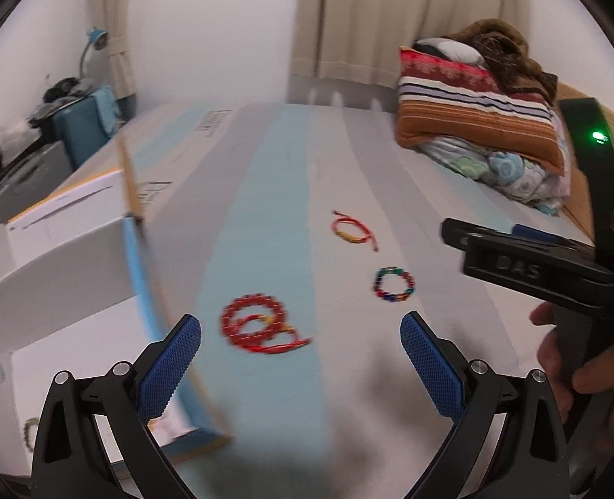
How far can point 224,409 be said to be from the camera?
0.204m

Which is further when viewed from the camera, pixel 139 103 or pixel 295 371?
pixel 139 103

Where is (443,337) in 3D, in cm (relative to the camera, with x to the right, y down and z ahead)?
(18.3, 11.6, 28.1)

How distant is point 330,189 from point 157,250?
37.5 centimetres

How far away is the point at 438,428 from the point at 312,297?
23.1cm

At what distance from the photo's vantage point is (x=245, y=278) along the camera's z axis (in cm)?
32.9

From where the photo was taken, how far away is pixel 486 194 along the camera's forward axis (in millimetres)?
661

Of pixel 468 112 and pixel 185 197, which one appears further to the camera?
pixel 468 112

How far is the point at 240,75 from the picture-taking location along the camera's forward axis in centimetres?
93.2

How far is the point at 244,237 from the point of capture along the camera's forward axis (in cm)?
39.1

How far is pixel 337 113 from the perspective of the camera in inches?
38.49

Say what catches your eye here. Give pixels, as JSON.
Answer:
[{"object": "small beaded bracelet", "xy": [28, 428]}, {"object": "red beaded bracelet", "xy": [237, 313]}, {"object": "red cord bracelet", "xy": [354, 230]}, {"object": "multicoloured beaded bracelet", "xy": [395, 283]}, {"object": "open white box", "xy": [59, 287]}]

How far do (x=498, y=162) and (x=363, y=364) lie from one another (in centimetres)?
82.4

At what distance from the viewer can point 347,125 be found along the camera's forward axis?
0.895 metres

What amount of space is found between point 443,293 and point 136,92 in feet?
4.996

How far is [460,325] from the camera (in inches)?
11.62

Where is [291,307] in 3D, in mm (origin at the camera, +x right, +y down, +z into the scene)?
(-19, 72, 301)

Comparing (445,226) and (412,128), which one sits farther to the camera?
(412,128)
